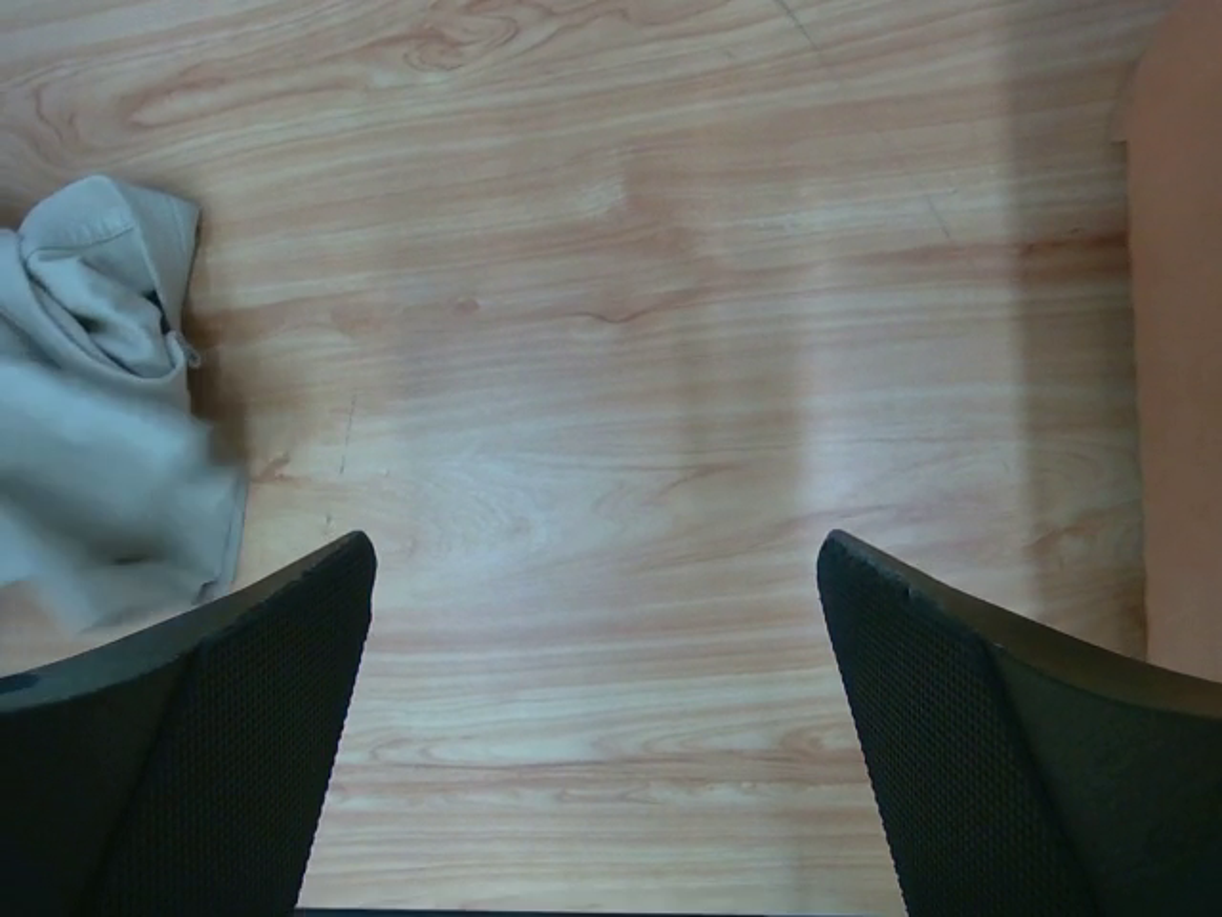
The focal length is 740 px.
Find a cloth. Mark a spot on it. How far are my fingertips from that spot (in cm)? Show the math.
Where the fingertips would meet: at (597, 556), depth ≈ 14.9 cm
Cloth: at (121, 511), depth ≈ 29.7 cm
Ahead = object depth - fingertip depth = 29.7 - 14.9 = 14.8 cm
Right of the fingertips ≈ -19.4 cm
Down from the fingertips ≈ 0.2 cm
Total distance = sqrt(ahead^2 + right^2 + down^2) = sqrt(14.8^2 + (-19.4)^2 + 0.2^2) = 24.4 cm
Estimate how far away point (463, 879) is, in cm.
32.2
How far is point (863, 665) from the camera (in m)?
0.127
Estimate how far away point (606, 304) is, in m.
0.283
